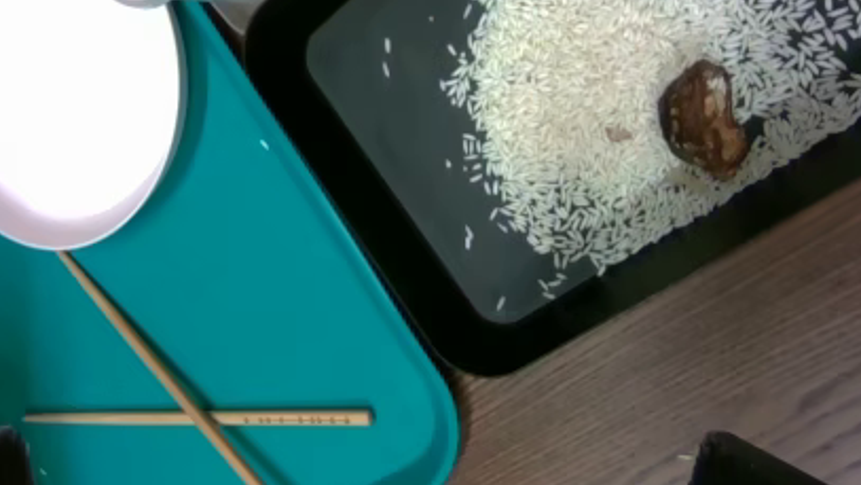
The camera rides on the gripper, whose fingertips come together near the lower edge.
[request] 0.2 m forward along the gripper axis — would that still leave it short of the white plate at (x=51, y=83)? (yes/no)
[reply] yes
[request] Which way is the white plate at (x=51, y=83), left or right of the gripper jaws?
[reply] I'd say left.
[request] The black tray at (x=487, y=346): still ahead of the fingertips after they advance 0.25 m in the direction they face? (yes/no)
[reply] no
[request] The gripper needs to line up with the black tray at (x=487, y=346); what side-to-side move does that take (m)?
[reply] My estimate is 0.057 m to the right.
